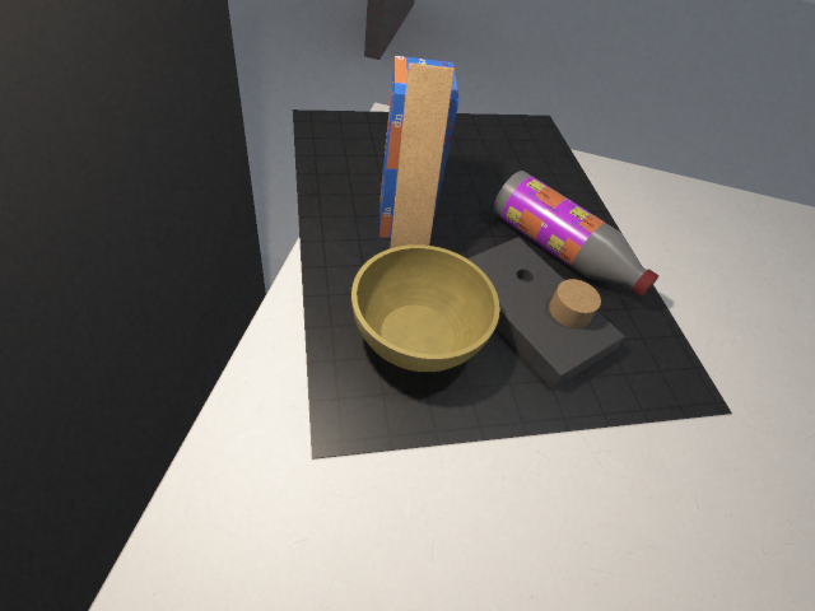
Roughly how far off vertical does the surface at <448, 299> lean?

about 37 degrees

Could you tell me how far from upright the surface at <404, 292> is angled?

about 38 degrees

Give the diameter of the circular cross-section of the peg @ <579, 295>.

about 4 centimeters

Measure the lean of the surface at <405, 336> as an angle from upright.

about 90 degrees

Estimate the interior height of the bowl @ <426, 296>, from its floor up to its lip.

about 6 centimeters

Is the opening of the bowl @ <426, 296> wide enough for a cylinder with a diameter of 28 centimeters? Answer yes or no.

no

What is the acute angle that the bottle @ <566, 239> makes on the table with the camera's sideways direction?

about 45 degrees

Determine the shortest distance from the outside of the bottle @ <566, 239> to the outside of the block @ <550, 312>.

about 2 centimeters

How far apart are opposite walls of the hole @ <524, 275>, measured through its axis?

about 2 centimeters

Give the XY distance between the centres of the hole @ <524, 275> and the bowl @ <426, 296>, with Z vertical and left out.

about 14 centimeters

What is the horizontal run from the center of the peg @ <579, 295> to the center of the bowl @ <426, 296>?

about 16 centimeters

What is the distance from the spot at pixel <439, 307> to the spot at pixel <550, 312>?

about 11 centimeters

